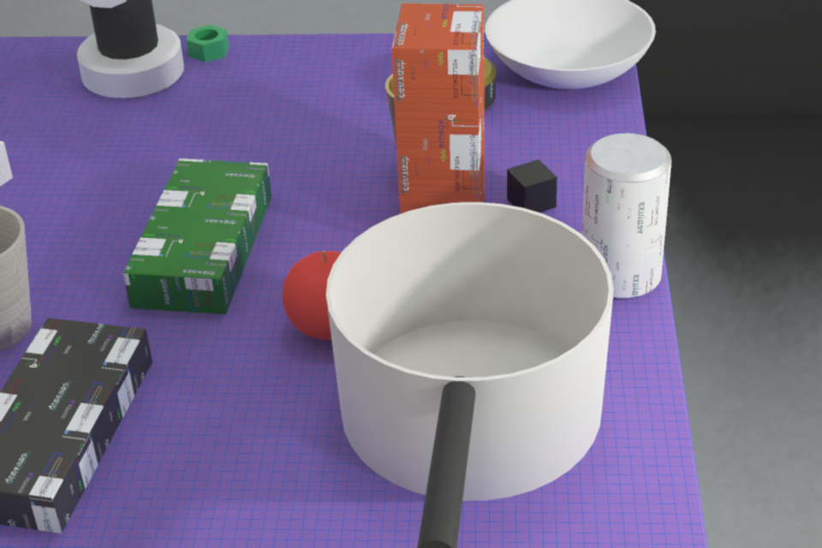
distance from camera to the box at (x=63, y=416) (feet): 3.4
true distance the box at (x=63, y=416) to the bowl at (x=569, y=39) (feet): 2.3
